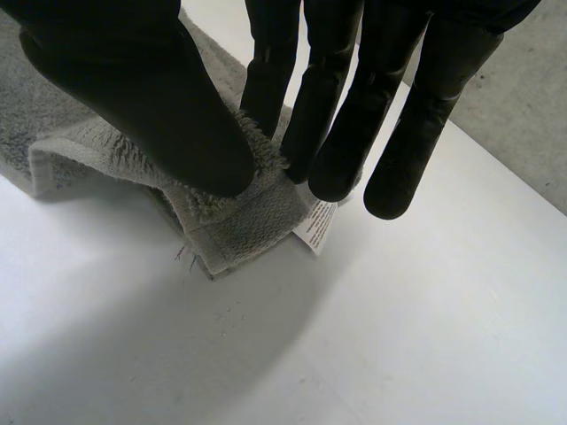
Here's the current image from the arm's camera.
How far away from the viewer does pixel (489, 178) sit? 0.484 metres, roughly.
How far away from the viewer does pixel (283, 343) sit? 0.170 metres, roughly.
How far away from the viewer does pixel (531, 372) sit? 0.235 metres, roughly.
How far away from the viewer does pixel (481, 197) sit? 0.411 metres, roughly.
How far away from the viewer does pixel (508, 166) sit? 0.560 metres, roughly.
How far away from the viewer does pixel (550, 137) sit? 0.517 metres, roughly.
